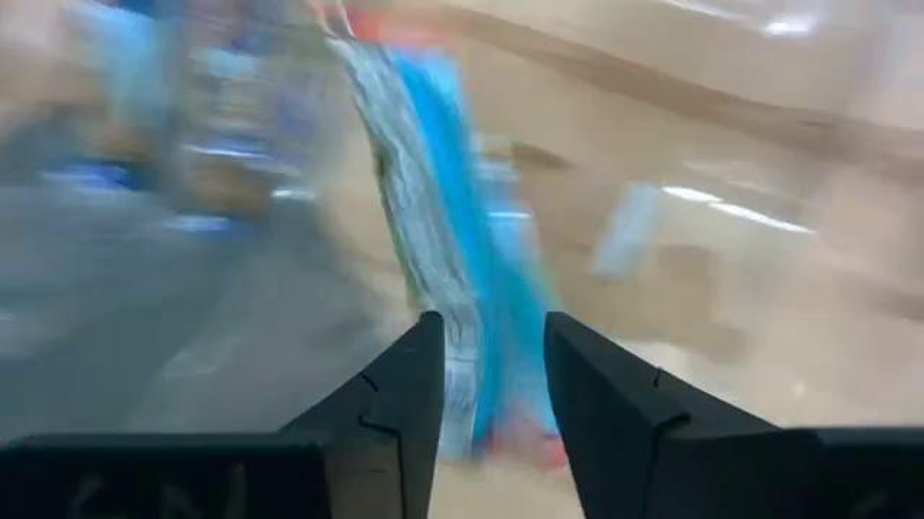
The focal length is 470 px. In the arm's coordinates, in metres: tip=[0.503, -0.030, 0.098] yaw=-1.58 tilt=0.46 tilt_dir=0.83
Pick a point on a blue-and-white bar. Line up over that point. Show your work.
Blue-and-white bar: pixel (449, 274)
Where the gripper would land: (564, 286)
Gap right in the image ~ -0.045 m
Gap up in the image ~ 0.006 m
Image right, in the arm's axes = (cos(yaw), sin(yaw)) = (cos(-1.58), sin(-1.58)) = (-0.009, -1.000)
Image up, in the arm's axes = (-sin(yaw), cos(yaw)) = (1.000, -0.009)
Move = gap right * image right + gap up * image up = -0.045 * (-0.009, -1.000) + 0.006 * (1.000, -0.009) = (0.006, 0.045) m
Target = tip + move = (0.503, -0.030) + (0.006, 0.045) = (0.509, 0.015) m
Length of the move = sqrt(0.006**2 + 0.045**2) = 0.045 m
Already lined up (within 0.02 m)? 0.045 >= 0.02, so no
